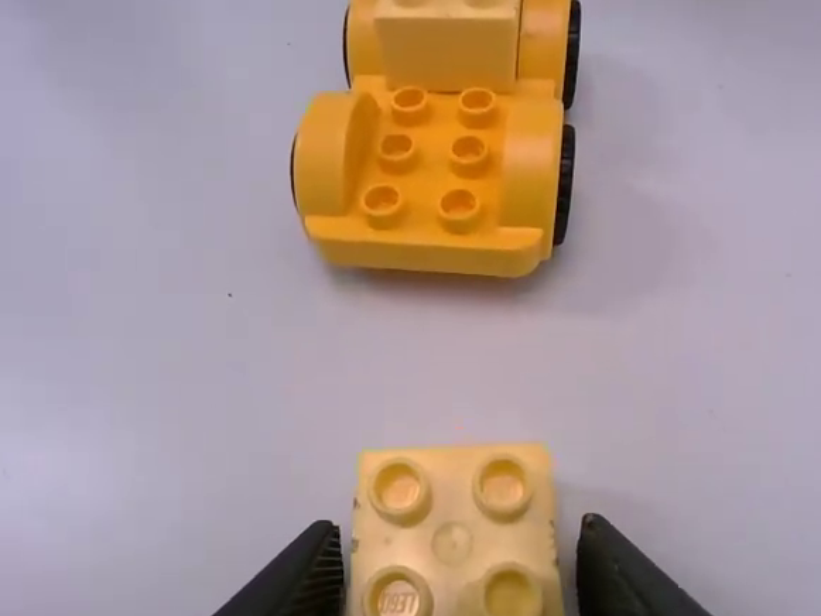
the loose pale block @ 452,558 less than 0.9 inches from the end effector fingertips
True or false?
true

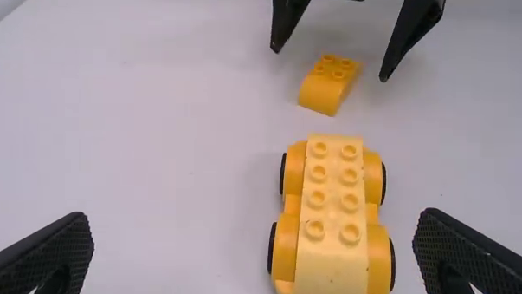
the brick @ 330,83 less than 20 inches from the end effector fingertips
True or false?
true

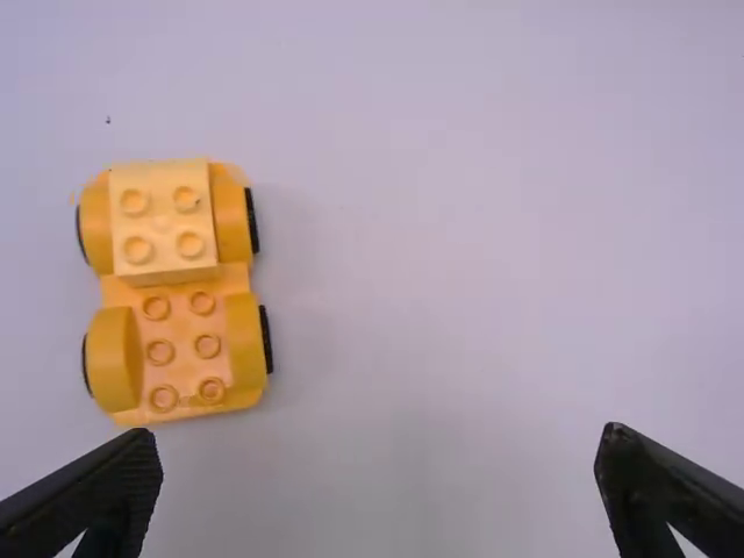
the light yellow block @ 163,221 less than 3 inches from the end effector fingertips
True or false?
false

